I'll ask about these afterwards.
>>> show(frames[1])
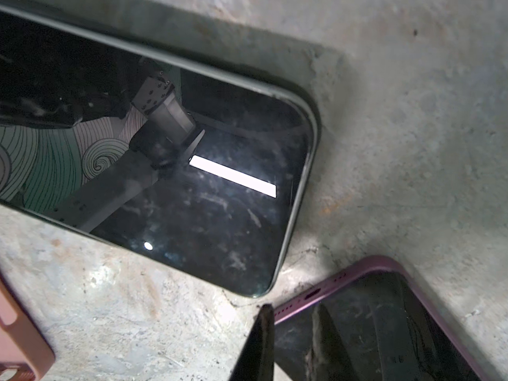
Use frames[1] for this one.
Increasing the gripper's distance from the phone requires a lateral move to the right.
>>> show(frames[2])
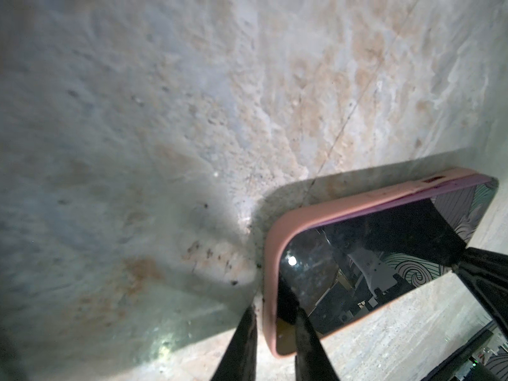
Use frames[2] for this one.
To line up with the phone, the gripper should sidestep right.
